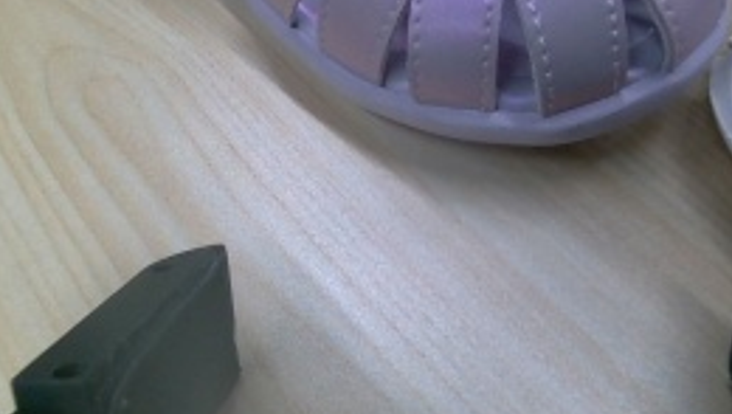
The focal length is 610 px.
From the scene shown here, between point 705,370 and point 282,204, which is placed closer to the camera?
point 705,370

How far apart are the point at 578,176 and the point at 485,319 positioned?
0.035m

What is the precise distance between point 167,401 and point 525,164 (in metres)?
0.078

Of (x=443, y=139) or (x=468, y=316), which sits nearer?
(x=468, y=316)

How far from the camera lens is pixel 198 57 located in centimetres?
14.3

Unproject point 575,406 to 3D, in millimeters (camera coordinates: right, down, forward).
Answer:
(34, 32, 93)

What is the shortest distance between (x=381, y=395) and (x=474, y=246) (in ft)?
0.104

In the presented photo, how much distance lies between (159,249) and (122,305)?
1.74 inches

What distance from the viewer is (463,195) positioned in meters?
0.116

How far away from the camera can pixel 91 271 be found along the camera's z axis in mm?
116

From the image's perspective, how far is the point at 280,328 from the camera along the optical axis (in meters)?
0.106

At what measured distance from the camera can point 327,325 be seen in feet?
0.346

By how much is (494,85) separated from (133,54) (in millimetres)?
85

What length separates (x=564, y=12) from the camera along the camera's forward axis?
0.315 feet

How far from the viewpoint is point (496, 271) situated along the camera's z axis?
10.7cm

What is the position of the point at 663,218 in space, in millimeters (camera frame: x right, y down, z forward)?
(55, 2, 109)

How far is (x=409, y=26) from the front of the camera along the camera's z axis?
0.341ft

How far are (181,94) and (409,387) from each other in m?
0.081

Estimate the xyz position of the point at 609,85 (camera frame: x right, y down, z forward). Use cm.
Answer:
(4.2, -2.1, 10.2)

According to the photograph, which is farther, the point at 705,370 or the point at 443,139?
the point at 443,139

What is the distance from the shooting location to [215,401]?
89 mm
